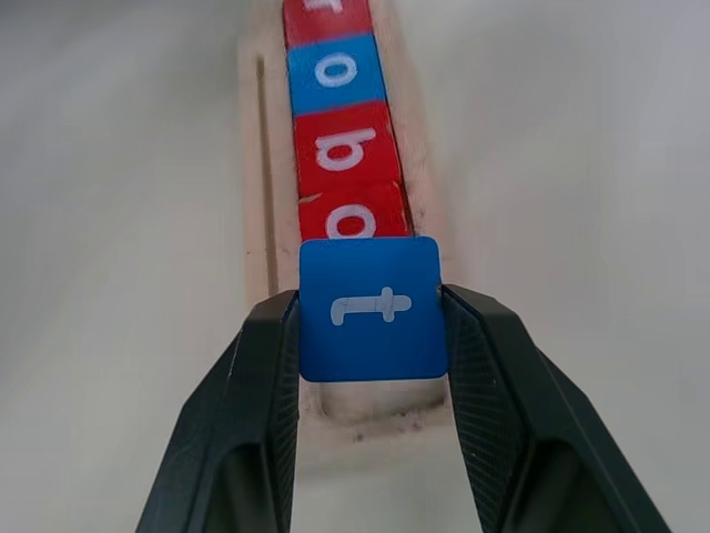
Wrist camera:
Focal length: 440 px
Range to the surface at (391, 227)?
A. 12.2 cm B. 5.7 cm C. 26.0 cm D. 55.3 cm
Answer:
A
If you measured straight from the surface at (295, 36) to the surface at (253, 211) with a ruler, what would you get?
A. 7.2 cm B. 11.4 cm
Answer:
A
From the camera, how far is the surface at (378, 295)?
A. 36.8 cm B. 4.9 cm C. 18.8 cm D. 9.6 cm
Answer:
D
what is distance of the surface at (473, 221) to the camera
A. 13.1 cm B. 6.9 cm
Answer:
A
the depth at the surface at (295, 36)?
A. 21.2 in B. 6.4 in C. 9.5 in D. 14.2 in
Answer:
B
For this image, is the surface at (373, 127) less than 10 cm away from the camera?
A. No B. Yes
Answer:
A
